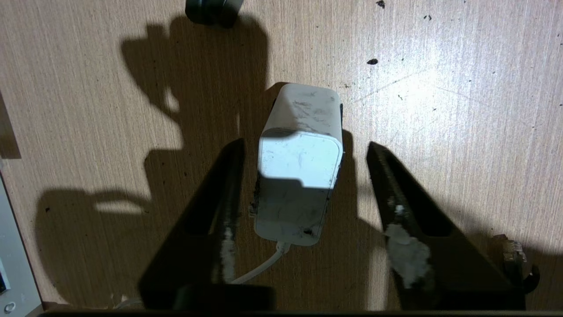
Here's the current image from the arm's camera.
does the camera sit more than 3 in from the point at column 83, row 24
Yes.

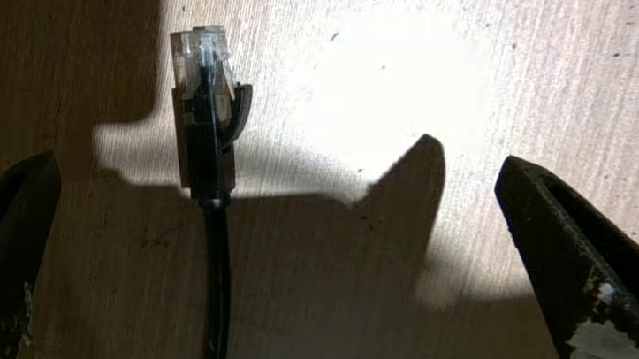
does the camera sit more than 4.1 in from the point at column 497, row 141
Yes.

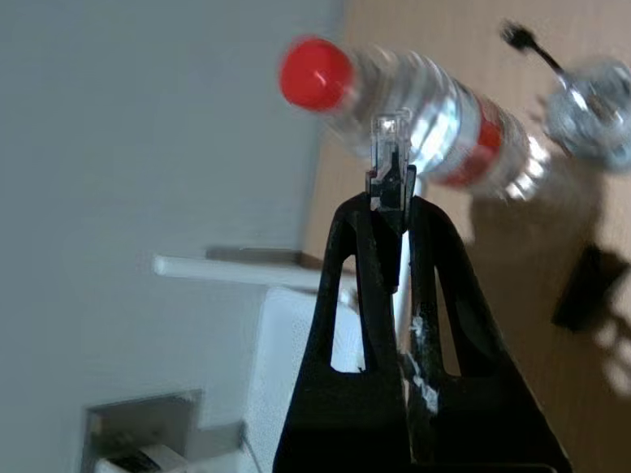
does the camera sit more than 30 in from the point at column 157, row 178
No.

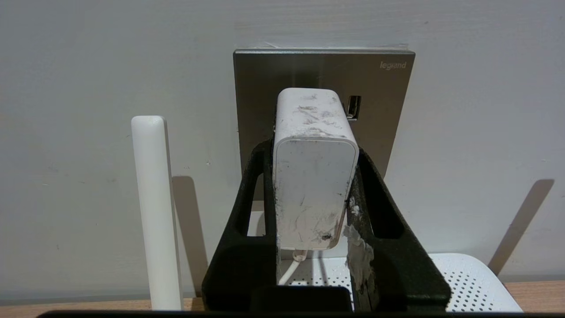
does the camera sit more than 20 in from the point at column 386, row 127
No.

